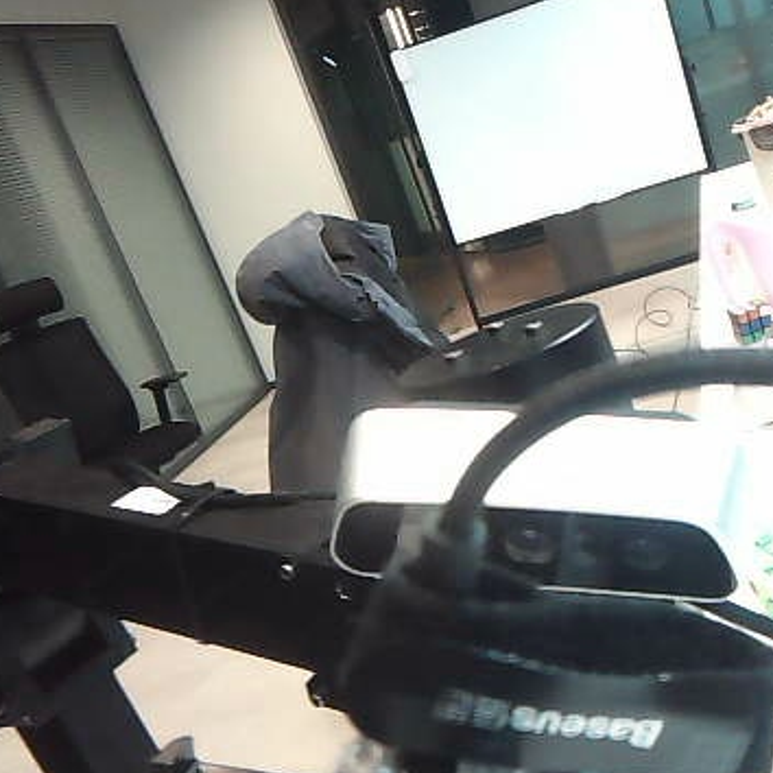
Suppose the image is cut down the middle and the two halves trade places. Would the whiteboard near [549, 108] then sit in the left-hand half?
Yes.

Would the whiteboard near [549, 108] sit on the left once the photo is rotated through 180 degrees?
Yes.

